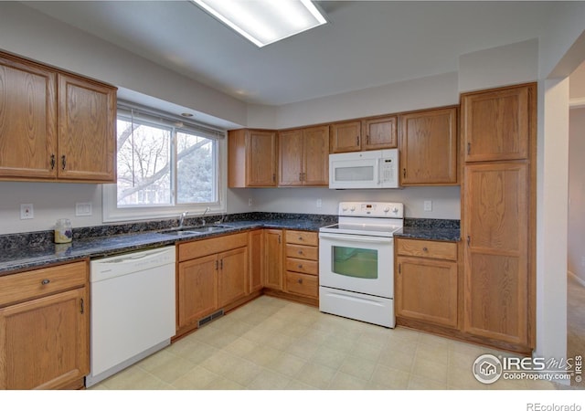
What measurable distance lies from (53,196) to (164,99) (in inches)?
46.0

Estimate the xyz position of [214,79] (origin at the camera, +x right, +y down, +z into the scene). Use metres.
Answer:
(-0.76, -1.24, 2.73)

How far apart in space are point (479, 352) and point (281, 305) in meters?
1.85

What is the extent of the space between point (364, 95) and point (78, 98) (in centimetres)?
256

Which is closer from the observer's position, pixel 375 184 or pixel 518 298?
pixel 518 298

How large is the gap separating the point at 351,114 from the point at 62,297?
293 cm

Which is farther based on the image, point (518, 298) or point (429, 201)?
point (429, 201)

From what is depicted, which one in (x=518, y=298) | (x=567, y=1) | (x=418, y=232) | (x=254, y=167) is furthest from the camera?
(x=254, y=167)

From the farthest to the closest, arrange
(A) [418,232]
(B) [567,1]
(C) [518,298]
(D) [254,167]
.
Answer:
(D) [254,167]
(A) [418,232]
(C) [518,298]
(B) [567,1]

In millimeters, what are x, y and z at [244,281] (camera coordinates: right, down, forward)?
(-536, 852, 3115)

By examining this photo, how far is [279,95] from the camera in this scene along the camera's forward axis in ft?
10.6

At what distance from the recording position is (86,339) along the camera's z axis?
1.76 m

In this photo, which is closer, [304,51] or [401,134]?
[304,51]

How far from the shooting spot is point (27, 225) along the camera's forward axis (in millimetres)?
1964

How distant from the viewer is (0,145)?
64.1 inches

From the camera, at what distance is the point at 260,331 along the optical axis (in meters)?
2.55

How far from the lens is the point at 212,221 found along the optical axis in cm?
343

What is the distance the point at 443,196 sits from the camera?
2902 mm

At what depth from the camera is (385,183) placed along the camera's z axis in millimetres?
2873

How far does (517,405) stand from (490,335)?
170cm

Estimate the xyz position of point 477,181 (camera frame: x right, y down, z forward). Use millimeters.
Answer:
(1489, -195, 2244)

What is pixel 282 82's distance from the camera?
285 cm

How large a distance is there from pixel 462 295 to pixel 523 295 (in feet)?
1.33
